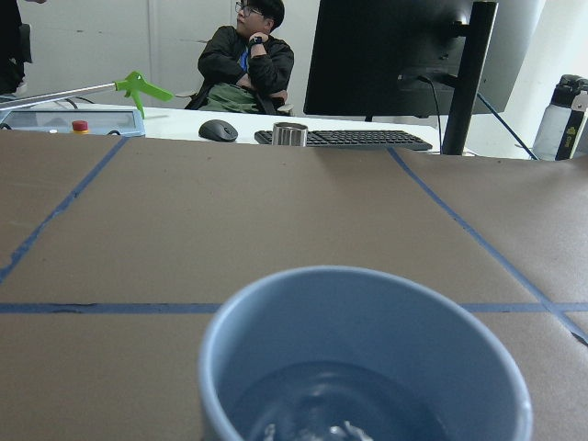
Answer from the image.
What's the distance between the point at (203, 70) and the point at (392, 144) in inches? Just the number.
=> 50.1
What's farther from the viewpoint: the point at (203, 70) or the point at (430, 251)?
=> point at (203, 70)
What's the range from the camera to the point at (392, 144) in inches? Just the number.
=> 42.4
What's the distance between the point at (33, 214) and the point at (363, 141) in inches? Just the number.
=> 32.1
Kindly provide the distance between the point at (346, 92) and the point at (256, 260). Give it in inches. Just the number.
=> 18.5
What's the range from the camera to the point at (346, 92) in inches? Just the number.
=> 28.6
